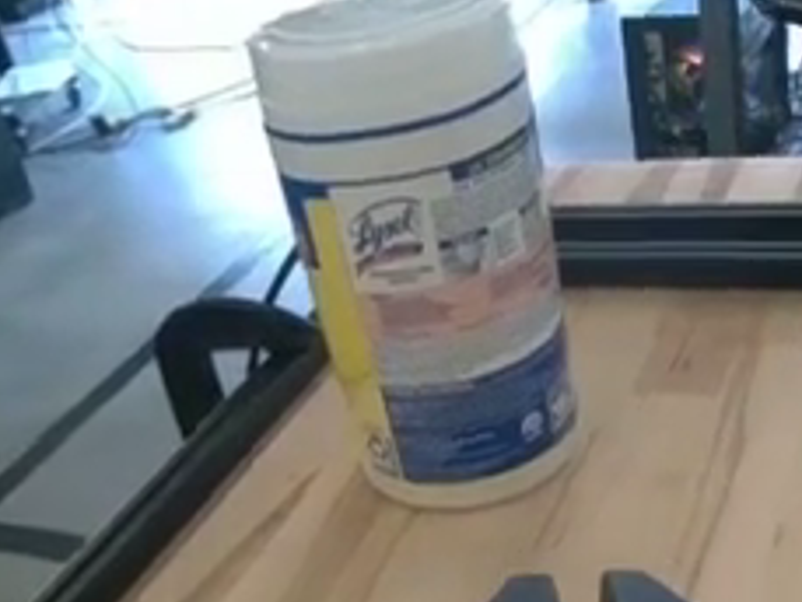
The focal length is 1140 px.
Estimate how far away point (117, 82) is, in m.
4.212
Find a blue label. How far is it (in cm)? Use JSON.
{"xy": [481, 425], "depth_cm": 48.5}
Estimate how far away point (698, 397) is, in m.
0.554
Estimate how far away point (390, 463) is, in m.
0.507
